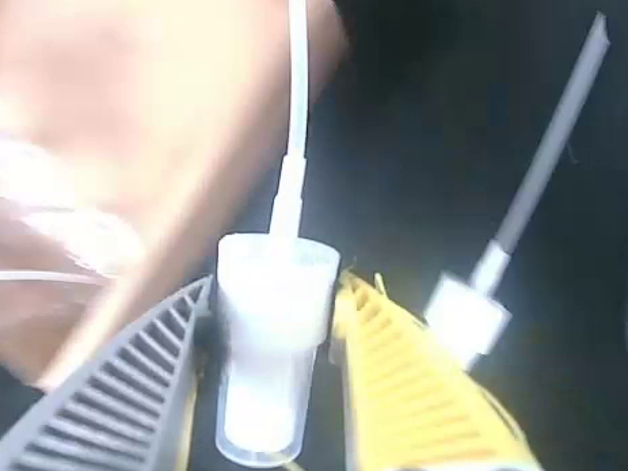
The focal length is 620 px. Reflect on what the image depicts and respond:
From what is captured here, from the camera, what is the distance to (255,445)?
126 millimetres

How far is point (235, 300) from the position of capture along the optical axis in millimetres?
118

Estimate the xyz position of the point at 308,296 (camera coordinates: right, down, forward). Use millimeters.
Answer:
(-1, 12, 118)

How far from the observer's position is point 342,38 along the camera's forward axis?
22.8 cm

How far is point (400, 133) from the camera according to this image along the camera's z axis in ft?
0.761

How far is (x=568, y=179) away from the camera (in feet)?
0.727

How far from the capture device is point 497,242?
0.227 m

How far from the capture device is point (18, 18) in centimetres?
26.9

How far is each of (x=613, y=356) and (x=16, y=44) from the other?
0.273 metres

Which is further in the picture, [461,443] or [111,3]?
[111,3]

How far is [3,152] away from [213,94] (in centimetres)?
10.4

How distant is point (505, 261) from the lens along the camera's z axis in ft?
0.743

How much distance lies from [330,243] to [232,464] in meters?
0.095

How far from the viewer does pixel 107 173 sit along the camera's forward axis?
0.263m

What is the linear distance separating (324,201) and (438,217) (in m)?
0.043

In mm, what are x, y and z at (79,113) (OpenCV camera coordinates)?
(-102, -53, 265)

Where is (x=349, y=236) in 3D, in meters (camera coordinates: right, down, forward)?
(0.013, 0.000, 0.236)

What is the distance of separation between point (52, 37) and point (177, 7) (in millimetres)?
62

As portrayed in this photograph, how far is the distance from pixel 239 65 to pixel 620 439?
19.5cm

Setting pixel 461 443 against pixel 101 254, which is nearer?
pixel 461 443
